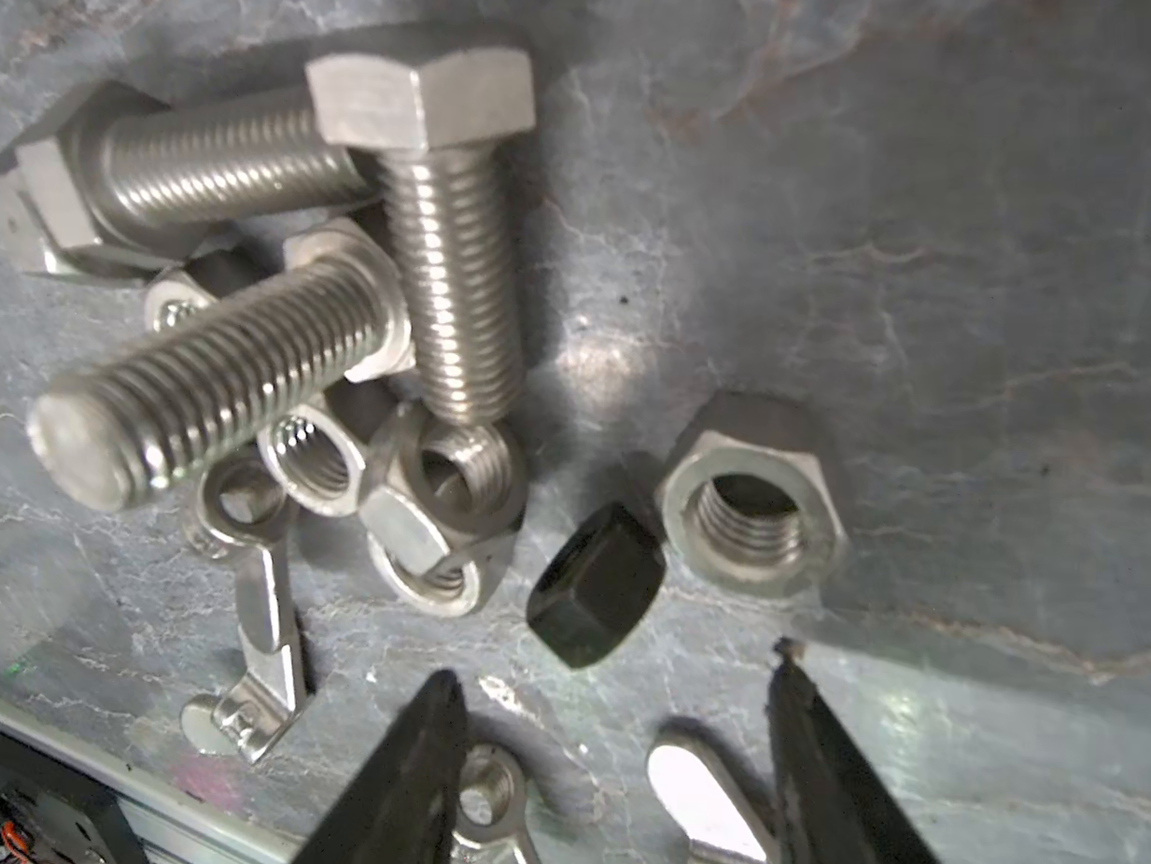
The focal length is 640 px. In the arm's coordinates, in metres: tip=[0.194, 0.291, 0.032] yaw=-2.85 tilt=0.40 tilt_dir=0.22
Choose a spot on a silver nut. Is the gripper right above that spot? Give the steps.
Silver nut: at (752, 521)
Spot straight below the gripper: (653, 595)
Error right in the picture ≈ 0.016 m
Error up in the picture ≈ 0.022 m
Picture right, in the arm's axes = (cos(yaw), sin(yaw)) = (cos(-2.85), sin(-2.85)) = (-0.958, -0.287)
Picture up, in the arm's axes = (-sin(yaw), cos(yaw)) = (0.287, -0.958)
Move = error right · picture right + error up · picture up = 0.016 · (-0.958, -0.287) + 0.022 · (0.287, -0.958) = (-0.009, -0.026) m
Target = tip + move = (0.194, 0.291) + (-0.009, -0.026) = (0.185, 0.265) m
Distance to move = √((-0.009)² + (-0.026)²) = 0.028 m
Lined up (within 0.02 m)? 0.028 ≥ 0.02, so no
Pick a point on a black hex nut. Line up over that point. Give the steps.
Black hex nut: at (591, 599)
Spot straight below the gripper: (653, 595)
Error right in the picture ≈ -0.003 m
Error up in the picture ≈ 0.017 m
Picture right, in the arm's axes = (cos(yaw), sin(yaw)) = (cos(-2.85), sin(-2.85)) = (-0.958, -0.287)
Picture up, in the arm's axes = (-sin(yaw), cos(yaw)) = (0.287, -0.958)
Move = error right · picture right + error up · picture up = -0.003 · (-0.958, -0.287) + 0.017 · (0.287, -0.958) = (0.008, -0.015) m
Target = tip + move = (0.194, 0.291) + (0.008, -0.015) = (0.202, 0.276) m
Distance to move = √(0.008² + (-0.015)²) = 0.017 m
Already lined up (within 0.02 m)? 0.017 < 0.02, so yes
